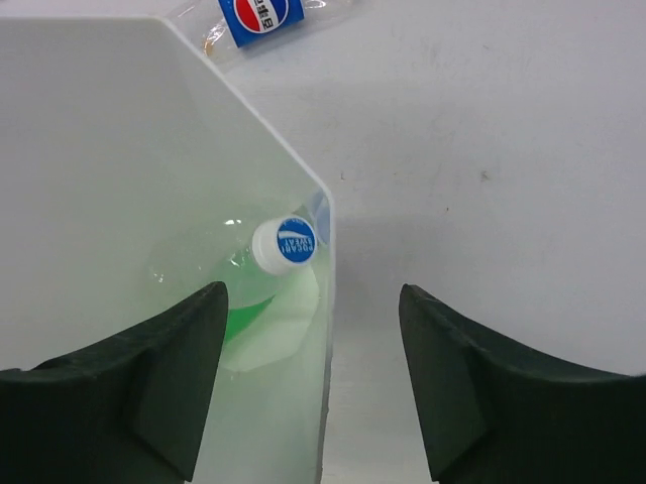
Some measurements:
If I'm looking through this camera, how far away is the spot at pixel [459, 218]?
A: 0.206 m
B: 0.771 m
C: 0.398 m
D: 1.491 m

C

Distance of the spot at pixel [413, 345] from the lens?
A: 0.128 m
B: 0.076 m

A

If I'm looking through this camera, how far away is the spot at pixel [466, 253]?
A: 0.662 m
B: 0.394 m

B

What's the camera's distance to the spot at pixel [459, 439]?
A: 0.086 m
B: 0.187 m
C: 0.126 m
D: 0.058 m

A

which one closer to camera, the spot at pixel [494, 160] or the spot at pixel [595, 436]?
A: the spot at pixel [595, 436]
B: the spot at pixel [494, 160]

A

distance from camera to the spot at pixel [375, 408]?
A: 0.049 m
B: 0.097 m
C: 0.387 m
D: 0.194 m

C

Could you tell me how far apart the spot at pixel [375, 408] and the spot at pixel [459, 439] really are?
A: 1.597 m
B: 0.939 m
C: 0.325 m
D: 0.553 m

C

